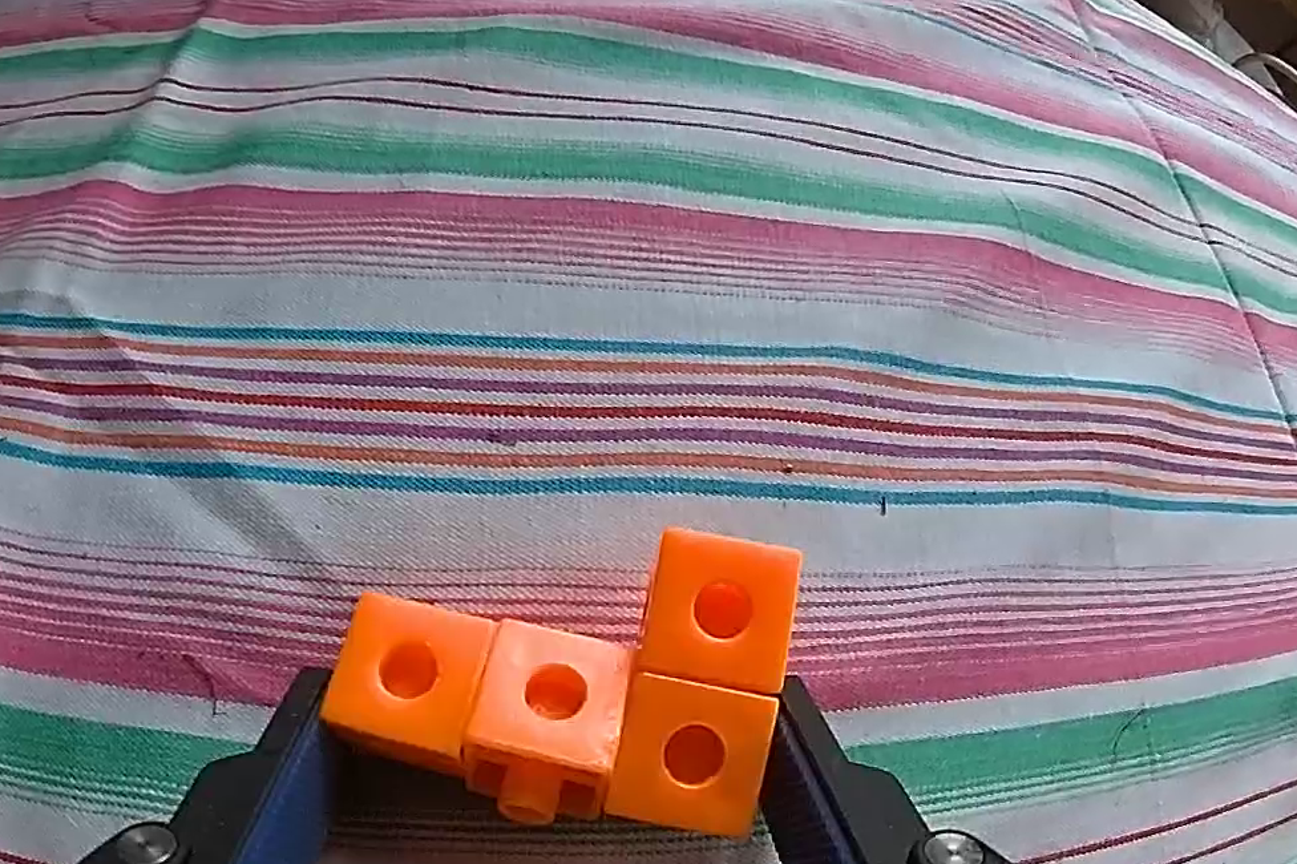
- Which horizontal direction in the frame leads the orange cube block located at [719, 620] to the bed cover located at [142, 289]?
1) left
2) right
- 1)
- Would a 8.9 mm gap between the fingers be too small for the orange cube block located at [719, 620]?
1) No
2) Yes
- 2)
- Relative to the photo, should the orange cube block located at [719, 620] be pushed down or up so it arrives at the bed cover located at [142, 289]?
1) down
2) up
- 2)
